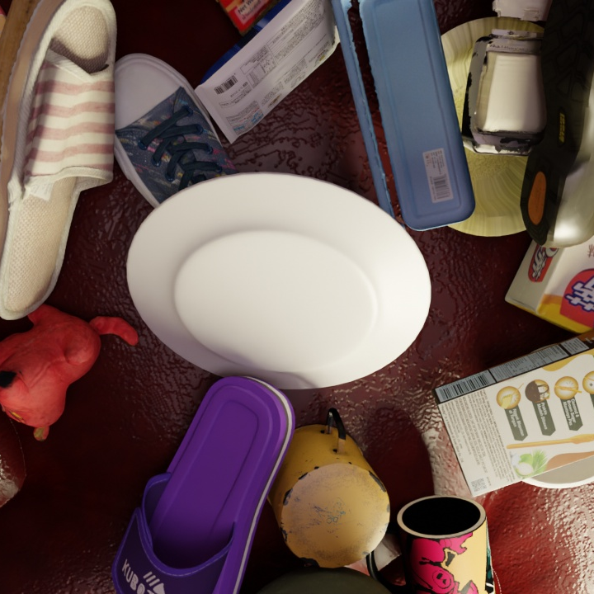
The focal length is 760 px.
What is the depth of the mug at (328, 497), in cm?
67.4
